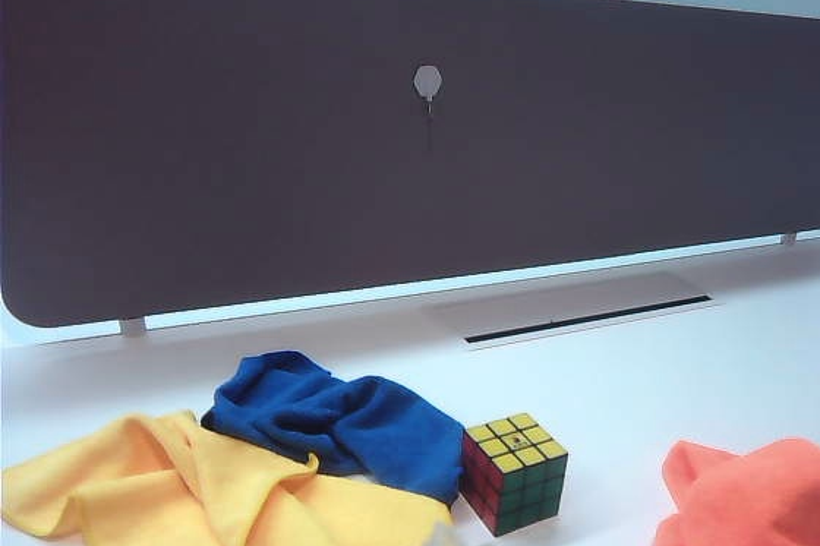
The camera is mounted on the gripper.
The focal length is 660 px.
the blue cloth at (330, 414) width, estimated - 7.7 centimetres.
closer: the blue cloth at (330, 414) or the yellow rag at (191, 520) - The yellow rag.
